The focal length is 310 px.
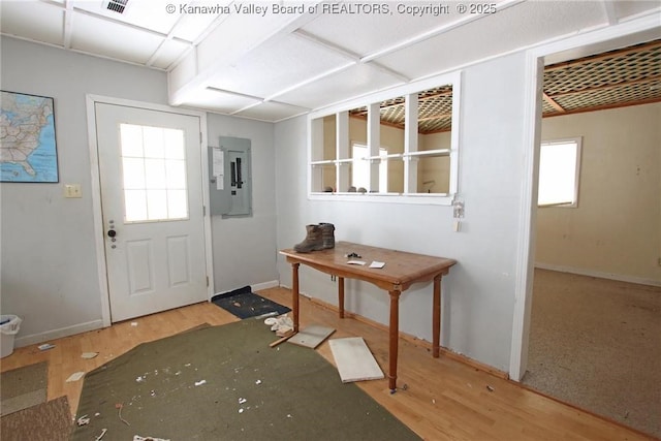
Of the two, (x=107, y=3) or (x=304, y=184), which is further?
(x=304, y=184)

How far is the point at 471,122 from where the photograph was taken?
2203mm

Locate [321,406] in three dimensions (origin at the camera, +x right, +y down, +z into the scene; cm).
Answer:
(-5, 111, 183)

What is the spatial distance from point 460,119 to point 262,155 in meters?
2.45

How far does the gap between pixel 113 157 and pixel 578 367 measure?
4.21m

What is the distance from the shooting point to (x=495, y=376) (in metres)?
2.12

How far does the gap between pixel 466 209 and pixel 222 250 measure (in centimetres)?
270

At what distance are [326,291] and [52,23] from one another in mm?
3207

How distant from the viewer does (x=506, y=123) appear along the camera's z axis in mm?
2027

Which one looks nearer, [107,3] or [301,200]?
[107,3]

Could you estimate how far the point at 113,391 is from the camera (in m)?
1.96

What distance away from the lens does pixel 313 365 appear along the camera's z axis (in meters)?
2.26

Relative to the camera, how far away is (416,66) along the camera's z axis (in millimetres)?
2180

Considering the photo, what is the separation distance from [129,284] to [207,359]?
132 centimetres

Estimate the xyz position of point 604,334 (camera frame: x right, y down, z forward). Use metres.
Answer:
(2.44, 1.01, 2.72)

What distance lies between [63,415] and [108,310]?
4.27 feet

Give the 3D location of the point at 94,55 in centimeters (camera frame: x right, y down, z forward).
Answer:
(-208, -145, 269)

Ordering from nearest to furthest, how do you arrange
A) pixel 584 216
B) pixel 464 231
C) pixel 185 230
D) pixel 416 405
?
pixel 416 405 < pixel 464 231 < pixel 185 230 < pixel 584 216

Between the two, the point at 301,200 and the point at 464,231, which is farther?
the point at 301,200

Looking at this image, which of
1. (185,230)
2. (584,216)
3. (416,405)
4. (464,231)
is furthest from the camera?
(584,216)

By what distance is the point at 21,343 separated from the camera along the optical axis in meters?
2.51

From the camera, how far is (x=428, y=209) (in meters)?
2.49

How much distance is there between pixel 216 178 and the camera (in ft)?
11.4
